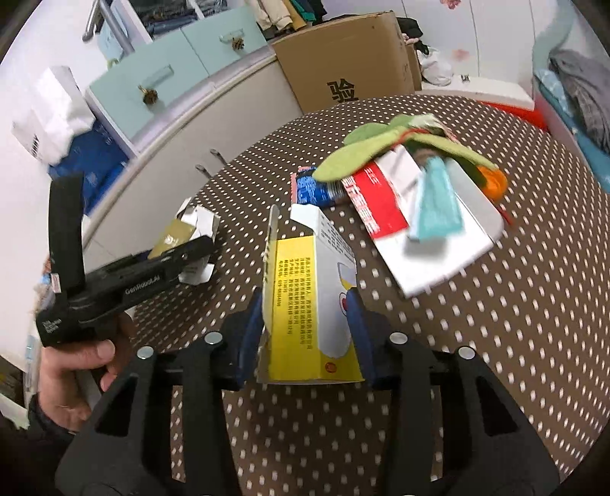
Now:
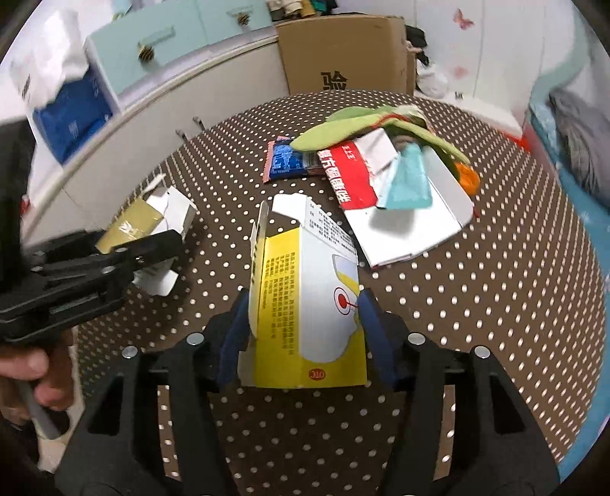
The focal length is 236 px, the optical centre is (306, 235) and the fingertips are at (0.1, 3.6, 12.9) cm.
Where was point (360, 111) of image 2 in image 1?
[377, 129]
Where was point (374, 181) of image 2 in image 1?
[401, 203]
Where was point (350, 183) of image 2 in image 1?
[377, 209]
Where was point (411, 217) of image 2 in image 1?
[444, 240]
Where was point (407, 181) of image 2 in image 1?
[436, 203]
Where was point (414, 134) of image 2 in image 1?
[435, 147]
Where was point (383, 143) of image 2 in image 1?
[406, 162]
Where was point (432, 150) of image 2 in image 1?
[455, 163]
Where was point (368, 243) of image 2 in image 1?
[400, 271]
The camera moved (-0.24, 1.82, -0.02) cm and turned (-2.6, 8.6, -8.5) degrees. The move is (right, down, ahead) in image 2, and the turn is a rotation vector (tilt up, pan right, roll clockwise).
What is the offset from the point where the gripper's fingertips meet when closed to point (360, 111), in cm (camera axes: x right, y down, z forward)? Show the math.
Match in image 1: (377, 129)
Lens distortion: too large to triangulate
Depth ~ 19.2 cm
Right of the camera ~ 5.1 cm
Down from the camera ~ -11.4 cm
Offset = (right, down, depth) - fingertips = (5.1, -11.4, 19.2) - (0.1, 3.6, 12.9) = (5.0, -15.0, 6.3) cm
Between the fingers? no
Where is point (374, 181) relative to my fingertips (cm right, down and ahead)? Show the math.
Match in image 1: (401, 203)
Lens distortion: too large to triangulate
Depth ~ 15.6 cm
Right of the camera ~ 4.8 cm
Down from the camera ~ -3.8 cm
Offset = (right, down, depth) - fingertips = (4.8, -3.8, 15.6) - (0.1, 3.6, 12.9) = (4.7, -7.4, 2.7) cm
Between the fingers? no
